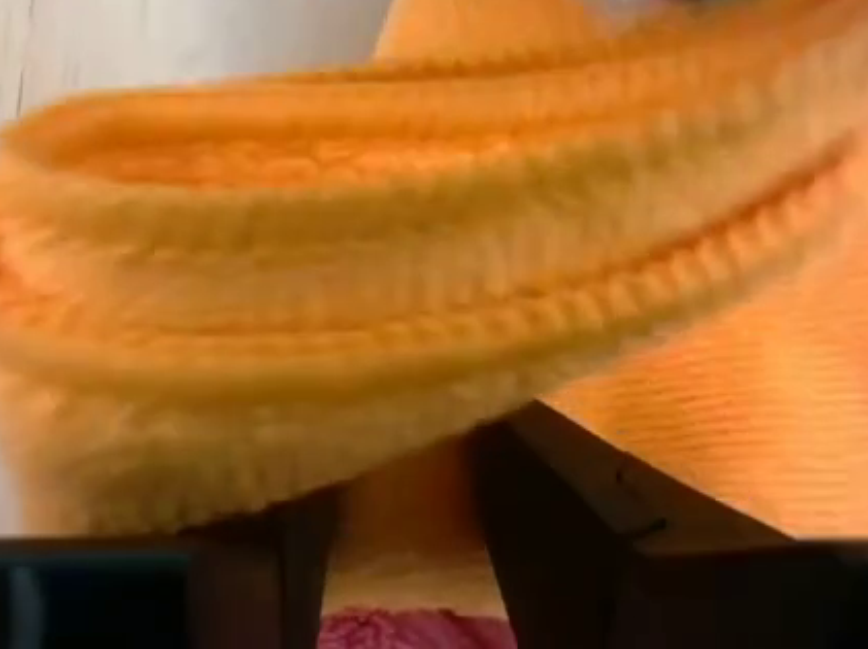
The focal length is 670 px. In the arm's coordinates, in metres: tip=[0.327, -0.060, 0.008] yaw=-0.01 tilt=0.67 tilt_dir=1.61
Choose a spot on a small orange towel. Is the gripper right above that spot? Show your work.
Small orange towel: at (403, 524)
Spot straight below the gripper: (410, 403)
Error right in the picture ≈ -0.002 m
Error up in the picture ≈ -0.020 m
Picture right, in the arm's axes = (cos(yaw), sin(yaw)) = (cos(-0.01), sin(-0.01)) = (1.000, -0.010)
Picture up, in the arm's axes = (-sin(yaw), cos(yaw)) = (0.010, 1.000)
Move = error right * picture right + error up * picture up = -0.002 * (1.000, -0.010) + (-0.020) * (0.010, 1.000) = (-0.002, -0.020) m
Goal = tip + move = (0.327, -0.060) + (-0.002, -0.020) = (0.325, -0.080) m
Distance to move = sqrt((-0.002)^2 + (-0.020)^2) = 0.02010 m
Lined up (within 0.02 m)? 0.02010 >= 0.02, so no
